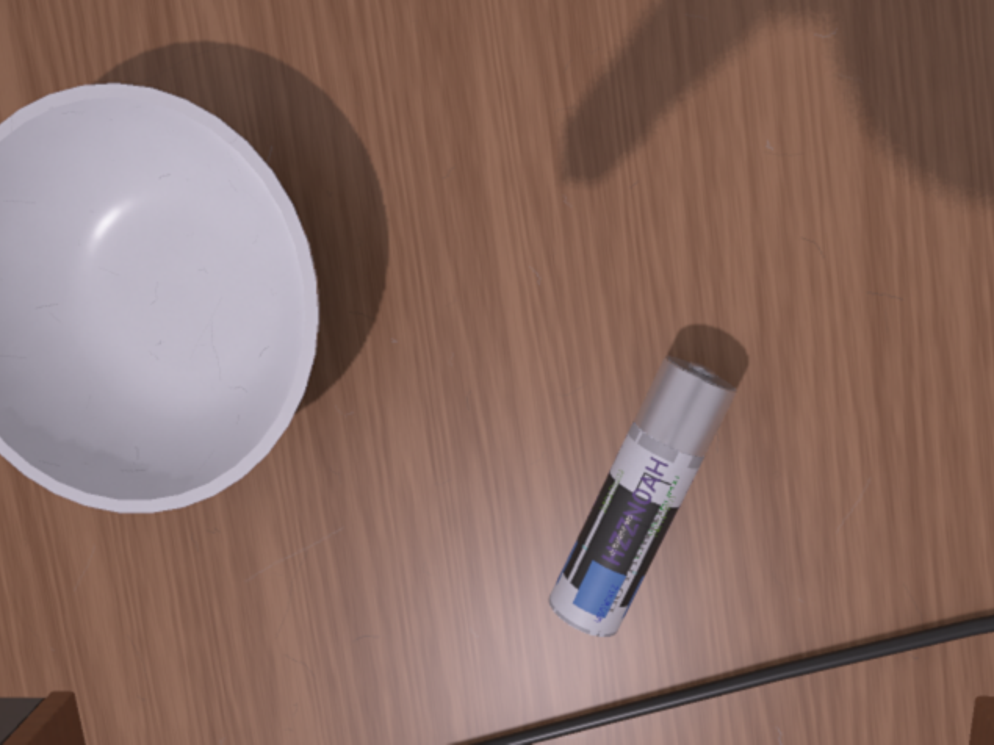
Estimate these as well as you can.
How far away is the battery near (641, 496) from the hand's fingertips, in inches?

Estimated at 4.4 in.

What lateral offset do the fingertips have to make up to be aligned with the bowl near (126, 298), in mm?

117 mm to the left.

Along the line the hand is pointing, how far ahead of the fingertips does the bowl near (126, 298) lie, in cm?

Something like 14.9 cm.

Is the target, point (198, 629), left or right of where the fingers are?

Left, that's it.

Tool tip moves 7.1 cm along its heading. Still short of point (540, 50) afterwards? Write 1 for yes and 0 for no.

1

